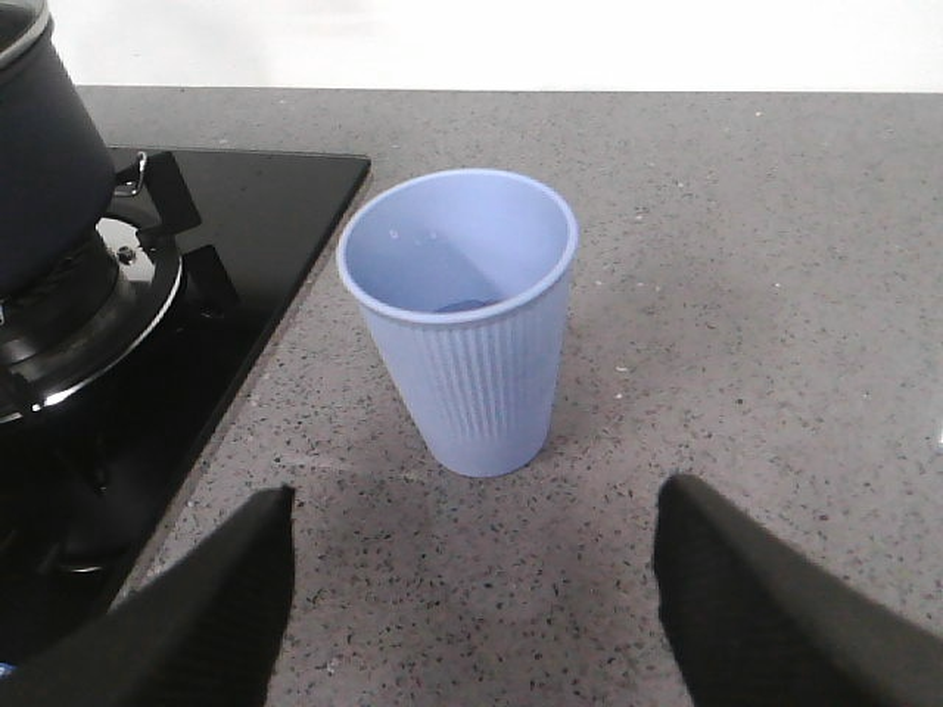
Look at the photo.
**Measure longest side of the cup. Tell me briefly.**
Approximately 112 mm.

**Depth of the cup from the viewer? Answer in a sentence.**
It's 218 mm away.

